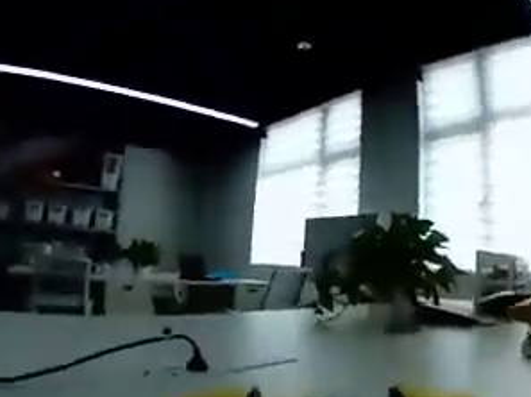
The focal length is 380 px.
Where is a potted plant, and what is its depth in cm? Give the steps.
Position in the image: (392, 265)
Opposite edges: (349, 244), (414, 303)
Apparent size = √((414 - 349)² + (303 - 244)²) = 88 px
Real size ≈ 28.5 cm
Depth = focal length × real size / apparent size = 380 × 28.5 / 88 = 123.1 cm
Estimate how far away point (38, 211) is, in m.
4.03
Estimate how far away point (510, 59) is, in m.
2.60
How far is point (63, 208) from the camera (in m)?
4.27
